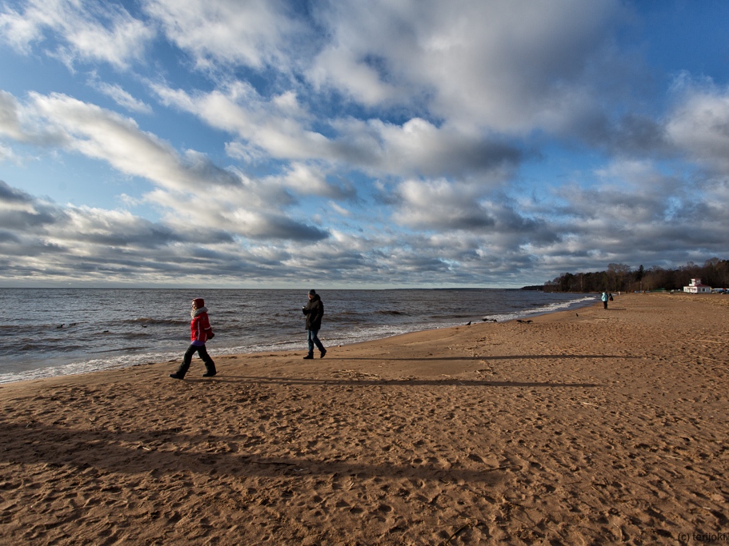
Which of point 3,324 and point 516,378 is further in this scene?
point 3,324

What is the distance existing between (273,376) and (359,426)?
433cm

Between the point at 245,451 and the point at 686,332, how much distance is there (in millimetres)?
21288

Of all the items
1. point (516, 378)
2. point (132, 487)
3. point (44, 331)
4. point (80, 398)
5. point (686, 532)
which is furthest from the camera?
point (44, 331)

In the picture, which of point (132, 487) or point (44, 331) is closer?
point (132, 487)

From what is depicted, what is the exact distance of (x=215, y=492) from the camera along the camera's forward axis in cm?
416

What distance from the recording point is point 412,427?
5974mm

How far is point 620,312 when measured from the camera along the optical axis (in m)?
33.4

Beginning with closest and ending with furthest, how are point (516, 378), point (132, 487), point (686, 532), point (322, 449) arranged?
point (686, 532) → point (132, 487) → point (322, 449) → point (516, 378)

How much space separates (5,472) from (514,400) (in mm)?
7963

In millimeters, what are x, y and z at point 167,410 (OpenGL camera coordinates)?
(-3682, -2602, -6944)

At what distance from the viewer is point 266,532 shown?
137 inches

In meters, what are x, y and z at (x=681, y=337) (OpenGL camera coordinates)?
(13.83, -2.86, -15.51)

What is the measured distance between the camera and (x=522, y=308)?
53278 millimetres

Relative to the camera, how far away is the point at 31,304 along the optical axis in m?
51.9

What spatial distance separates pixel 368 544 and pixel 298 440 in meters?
2.40

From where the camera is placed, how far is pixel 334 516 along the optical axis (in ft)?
12.1

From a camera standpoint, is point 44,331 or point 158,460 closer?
point 158,460

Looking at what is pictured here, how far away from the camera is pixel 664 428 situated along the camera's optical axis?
227 inches

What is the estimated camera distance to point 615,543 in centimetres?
328

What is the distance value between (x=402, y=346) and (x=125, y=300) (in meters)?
69.5

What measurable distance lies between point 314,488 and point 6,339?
933 inches

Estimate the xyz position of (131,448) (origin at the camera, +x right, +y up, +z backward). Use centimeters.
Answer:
(-331, -252, -529)
